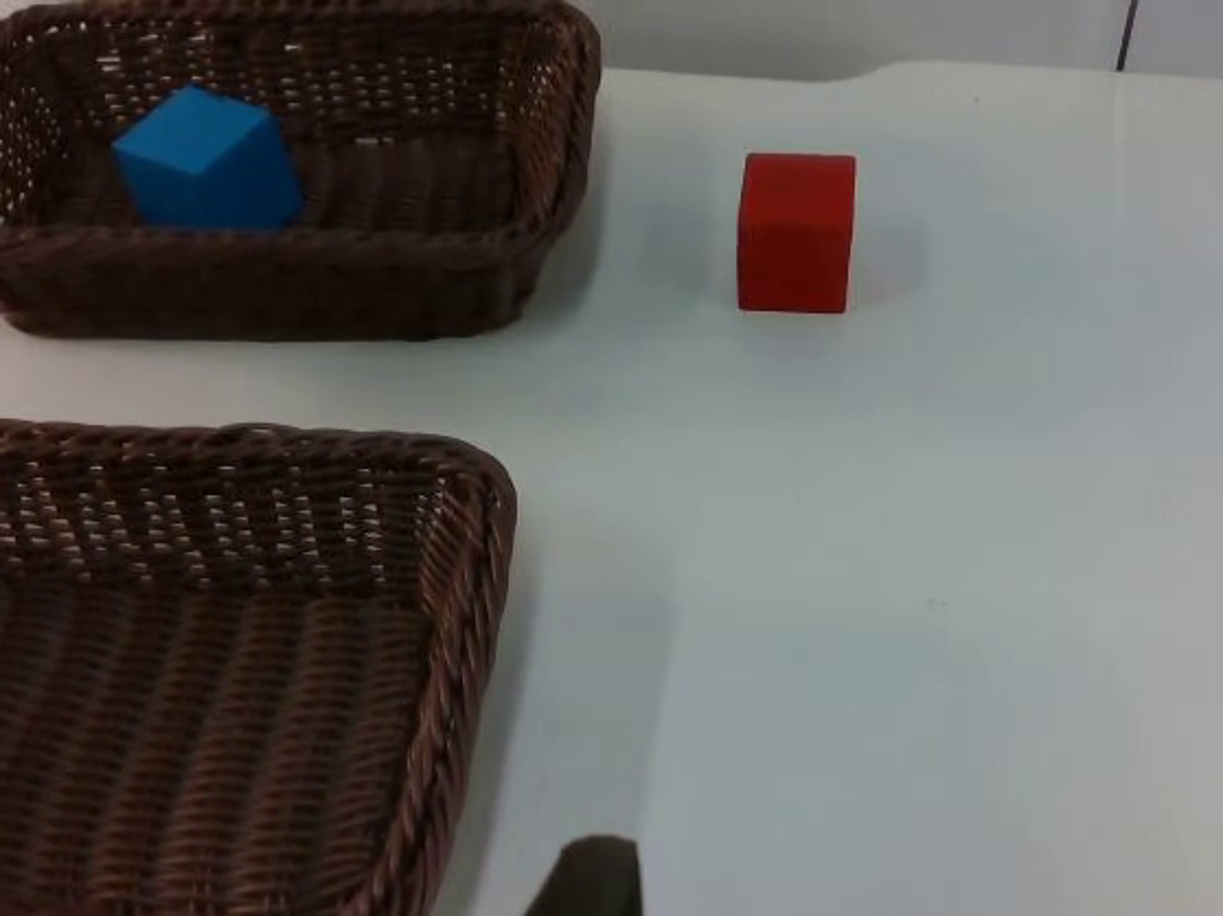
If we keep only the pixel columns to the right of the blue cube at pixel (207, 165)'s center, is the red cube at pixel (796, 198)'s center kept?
yes

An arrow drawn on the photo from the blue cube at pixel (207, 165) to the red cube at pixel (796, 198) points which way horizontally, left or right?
right

